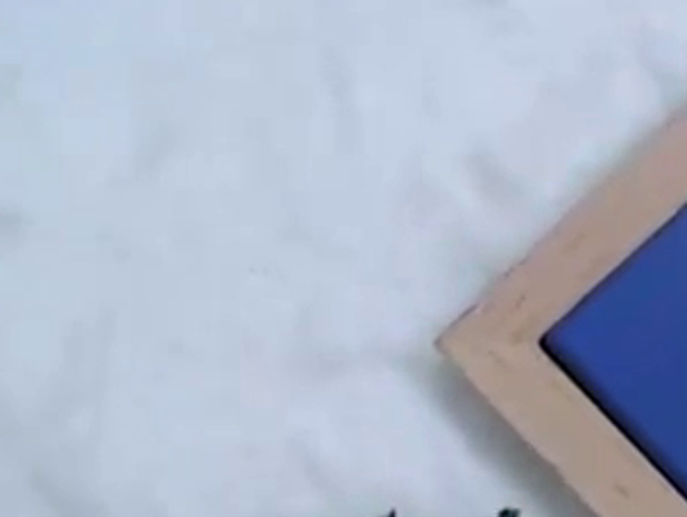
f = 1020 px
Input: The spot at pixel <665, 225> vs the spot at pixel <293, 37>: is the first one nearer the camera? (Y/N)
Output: Y.
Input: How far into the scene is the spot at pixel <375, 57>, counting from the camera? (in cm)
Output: Roughly 15.0 centimeters from the viewpoint.
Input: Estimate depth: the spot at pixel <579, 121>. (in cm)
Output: The depth is 14.2 centimeters.
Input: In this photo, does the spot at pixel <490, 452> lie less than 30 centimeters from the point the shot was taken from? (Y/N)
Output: Y.
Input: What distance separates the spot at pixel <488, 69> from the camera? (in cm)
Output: Estimated at 14.6 centimeters.
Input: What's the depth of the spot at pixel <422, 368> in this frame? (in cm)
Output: Roughly 14.0 centimeters.
